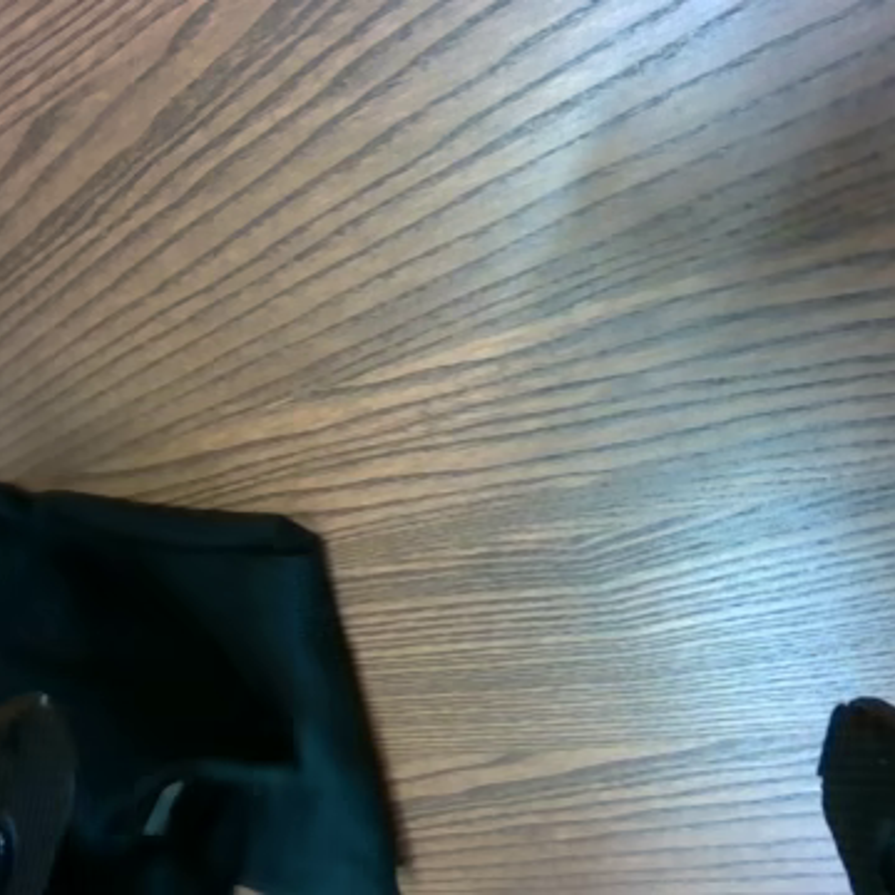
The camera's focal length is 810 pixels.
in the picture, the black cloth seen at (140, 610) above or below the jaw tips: Above
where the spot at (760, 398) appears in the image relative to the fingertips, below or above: Above
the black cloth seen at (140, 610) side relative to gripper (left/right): Left
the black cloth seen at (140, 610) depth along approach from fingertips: 20.8 cm
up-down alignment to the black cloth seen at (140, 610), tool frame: Down 13.5 cm
